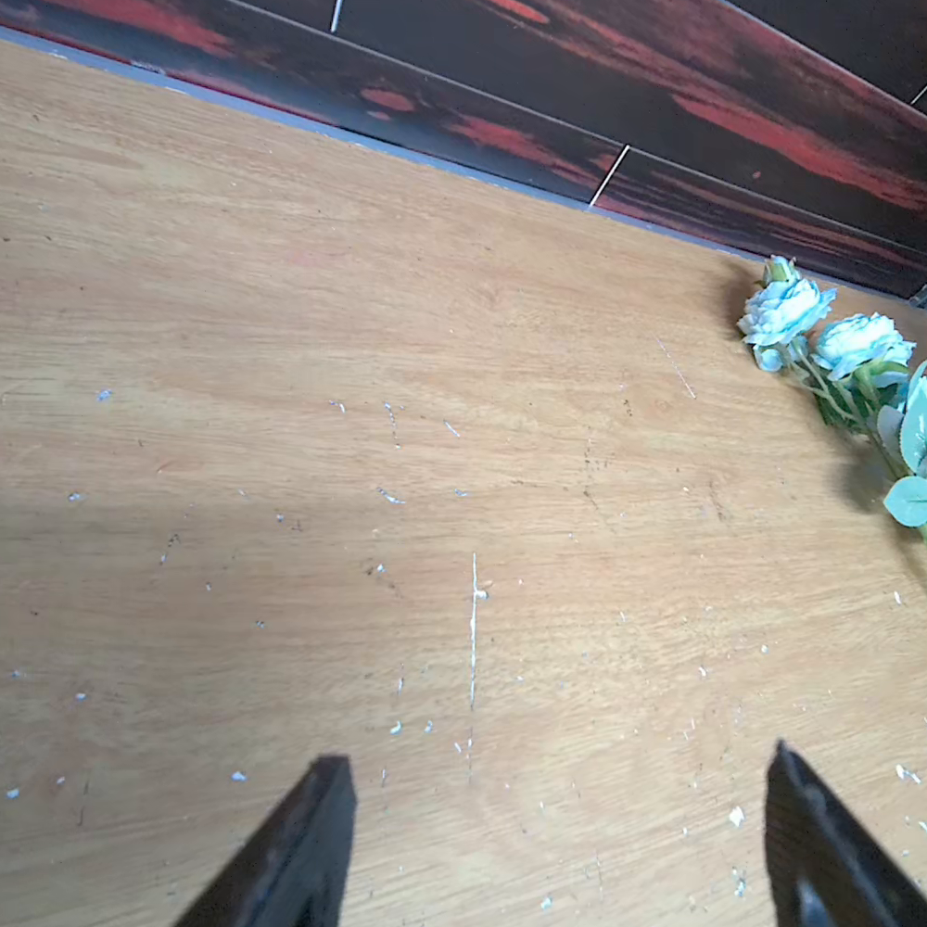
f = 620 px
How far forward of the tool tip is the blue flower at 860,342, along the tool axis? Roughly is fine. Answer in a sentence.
Measured along the approach axis, the fingertips are short of the blue flower at 860,342 by 37 centimeters.

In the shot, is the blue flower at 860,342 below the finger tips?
No.

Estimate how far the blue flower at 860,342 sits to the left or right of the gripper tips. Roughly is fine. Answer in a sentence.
The lateral move that lines the hand up with the blue flower at 860,342 is 23 centimeters to the right.

